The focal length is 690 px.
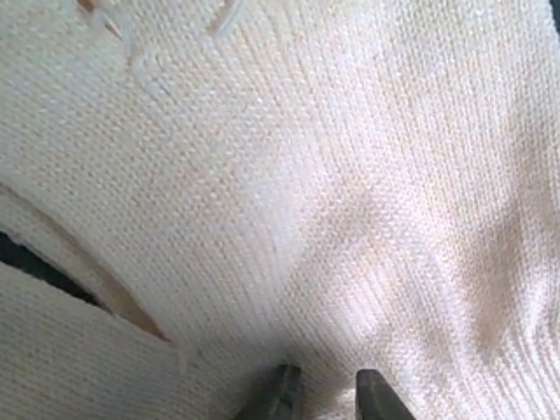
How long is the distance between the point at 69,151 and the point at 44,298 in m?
0.02

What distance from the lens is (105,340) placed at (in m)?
0.12

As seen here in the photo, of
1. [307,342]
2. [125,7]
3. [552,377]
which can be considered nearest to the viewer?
[125,7]

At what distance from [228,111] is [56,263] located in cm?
3.8

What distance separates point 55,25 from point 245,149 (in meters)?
0.04

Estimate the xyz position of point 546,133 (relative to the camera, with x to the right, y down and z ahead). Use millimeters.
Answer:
(58, -17, 149)

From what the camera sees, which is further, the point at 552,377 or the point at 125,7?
the point at 552,377

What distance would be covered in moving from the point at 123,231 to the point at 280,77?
38 millimetres

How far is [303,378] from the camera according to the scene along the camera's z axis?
0.460 ft

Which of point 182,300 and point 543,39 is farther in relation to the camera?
point 543,39

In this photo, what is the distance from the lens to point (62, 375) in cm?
11.6

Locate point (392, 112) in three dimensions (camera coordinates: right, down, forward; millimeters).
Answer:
(22, -19, 135)

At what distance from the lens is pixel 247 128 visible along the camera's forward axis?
122mm

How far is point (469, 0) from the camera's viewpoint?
0.442ft

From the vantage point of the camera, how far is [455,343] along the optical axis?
0.15 m

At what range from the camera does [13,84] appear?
0.340ft

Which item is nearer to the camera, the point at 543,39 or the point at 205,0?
the point at 205,0

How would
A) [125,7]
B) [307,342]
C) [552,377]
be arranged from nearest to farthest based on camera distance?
[125,7] < [307,342] < [552,377]

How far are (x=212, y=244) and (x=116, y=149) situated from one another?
0.02 m

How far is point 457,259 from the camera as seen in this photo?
0.481 feet

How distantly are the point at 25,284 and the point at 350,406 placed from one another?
0.07 metres

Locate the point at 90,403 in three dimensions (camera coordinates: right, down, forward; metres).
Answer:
(-0.033, 0.034, 0.119)

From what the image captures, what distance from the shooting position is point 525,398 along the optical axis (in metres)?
0.16
